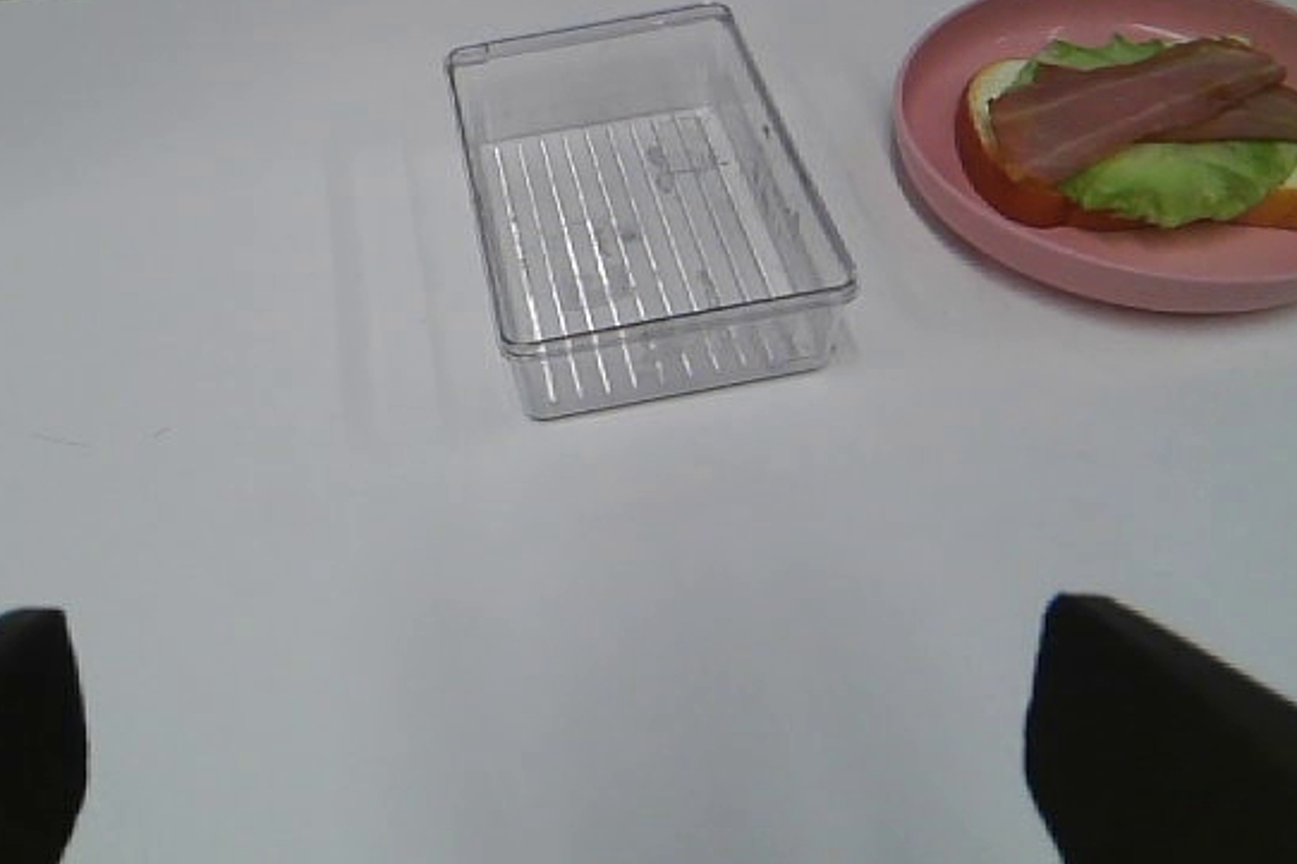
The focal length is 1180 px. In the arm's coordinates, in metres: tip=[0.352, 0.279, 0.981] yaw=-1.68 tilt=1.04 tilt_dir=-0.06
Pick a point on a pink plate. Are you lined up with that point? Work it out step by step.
Pink plate: pixel (1207, 269)
Where the gripper would land if lowered straight down: below the image
Error right in the image ~ 0.245 m
Error up in the image ~ 0.278 m
Image right, in the arm's axes = (cos(yaw), sin(yaw)) = (cos(-1.68), sin(-1.68)) = (-0.109, -0.994)
Image up, in the arm's axes = (-sin(yaw), cos(yaw)) = (0.994, -0.109)
Move = error right * image right + error up * image up = 0.245 * (-0.109, -0.994) + 0.278 * (0.994, -0.109) = (0.250, -0.274) m
New position = tip + move = (0.352, 0.279) + (0.250, -0.274) = (0.602, 0.005) m
Distance to move = sqrt(0.250**2 + (-0.274)**2) = 0.371 m
Lined up (within 0.02 m)? 0.371 >= 0.02, so no
